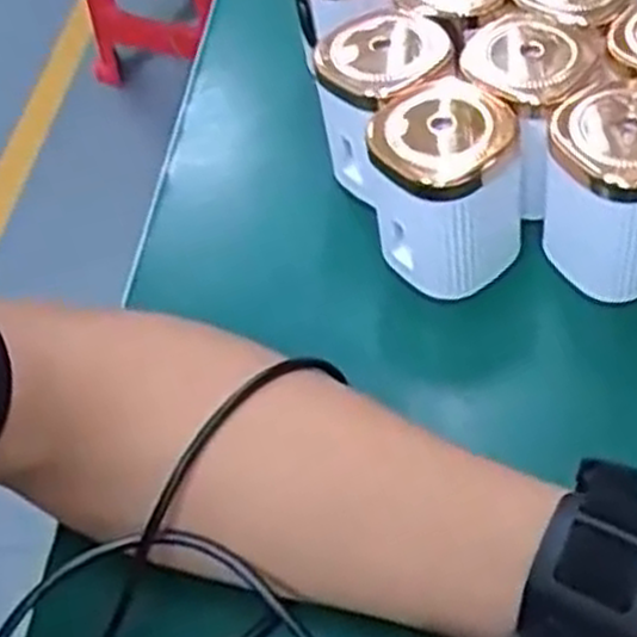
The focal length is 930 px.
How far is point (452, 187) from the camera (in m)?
0.354
